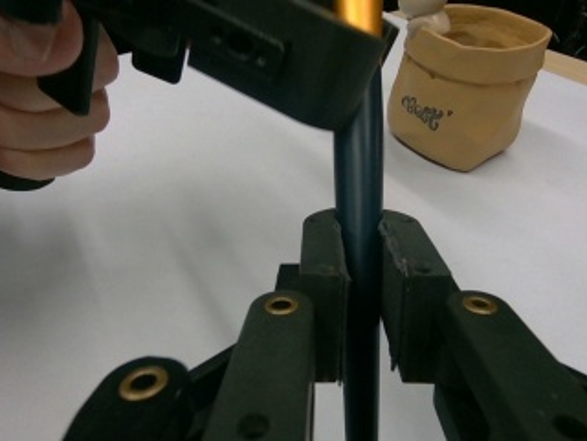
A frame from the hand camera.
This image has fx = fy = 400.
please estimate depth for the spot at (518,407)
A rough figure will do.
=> Judging by eye, the spot at (518,407) is 5 centimeters from the camera.
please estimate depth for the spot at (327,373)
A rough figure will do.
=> Judging by eye, the spot at (327,373) is 7 centimeters from the camera.
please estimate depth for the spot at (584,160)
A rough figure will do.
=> Judging by eye, the spot at (584,160) is 24 centimeters from the camera.
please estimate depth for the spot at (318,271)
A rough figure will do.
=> Judging by eye, the spot at (318,271) is 7 centimeters from the camera.
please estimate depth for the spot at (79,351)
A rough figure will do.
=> Judging by eye, the spot at (79,351) is 17 centimeters from the camera.
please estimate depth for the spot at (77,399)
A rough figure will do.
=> Judging by eye, the spot at (77,399) is 16 centimeters from the camera.
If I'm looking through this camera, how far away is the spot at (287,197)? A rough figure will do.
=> The spot at (287,197) sits 24 centimeters from the camera.
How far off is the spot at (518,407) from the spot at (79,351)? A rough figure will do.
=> Taking depth into account, the spot at (79,351) and the spot at (518,407) are 18 centimeters apart.
